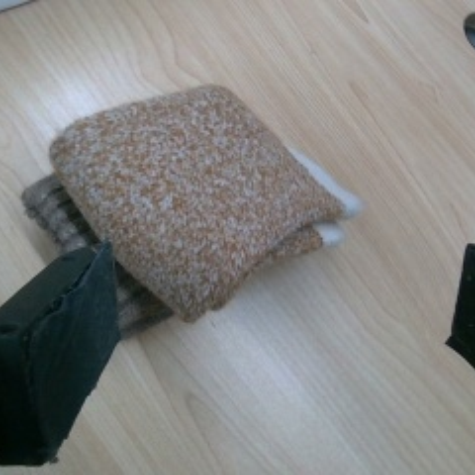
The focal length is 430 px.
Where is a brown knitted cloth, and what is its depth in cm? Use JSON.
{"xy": [192, 190], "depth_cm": 18.0}
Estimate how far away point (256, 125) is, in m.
0.21
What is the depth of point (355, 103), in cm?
31.1
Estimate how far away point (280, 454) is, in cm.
23.1
